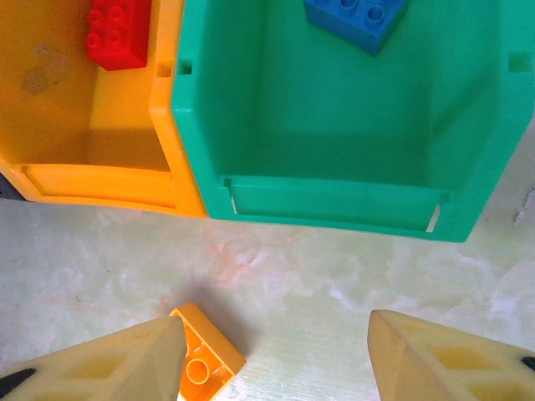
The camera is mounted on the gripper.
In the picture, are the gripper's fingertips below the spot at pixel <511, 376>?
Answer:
no
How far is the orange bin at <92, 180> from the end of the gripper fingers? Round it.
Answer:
14 cm
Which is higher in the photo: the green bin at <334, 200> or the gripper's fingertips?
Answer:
the green bin at <334, 200>
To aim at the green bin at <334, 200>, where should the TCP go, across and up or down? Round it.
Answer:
right by 3 cm; up by 1 cm
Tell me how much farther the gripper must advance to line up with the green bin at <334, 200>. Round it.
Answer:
6 cm
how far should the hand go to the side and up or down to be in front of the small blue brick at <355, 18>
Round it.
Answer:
right by 4 cm; up by 9 cm
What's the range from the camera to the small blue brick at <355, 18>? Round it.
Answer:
17 cm
